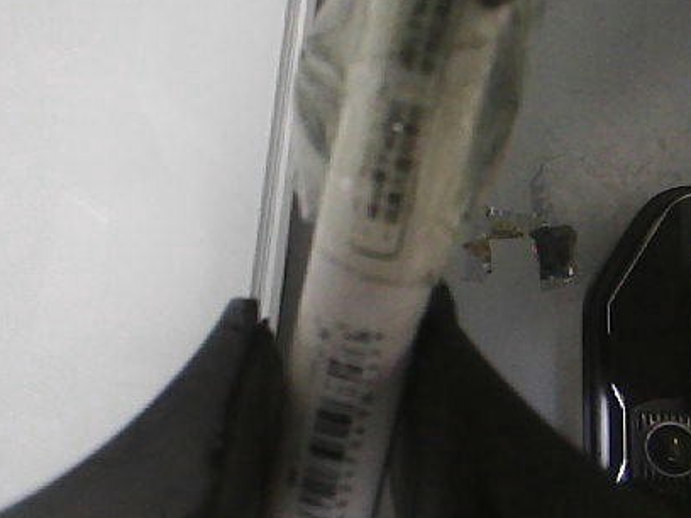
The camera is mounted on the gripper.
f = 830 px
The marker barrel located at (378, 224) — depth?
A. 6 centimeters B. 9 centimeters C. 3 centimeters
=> B
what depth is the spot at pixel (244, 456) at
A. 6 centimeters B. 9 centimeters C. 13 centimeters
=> B
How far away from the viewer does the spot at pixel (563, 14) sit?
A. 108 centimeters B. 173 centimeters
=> A
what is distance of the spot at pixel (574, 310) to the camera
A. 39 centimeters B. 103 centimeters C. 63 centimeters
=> B
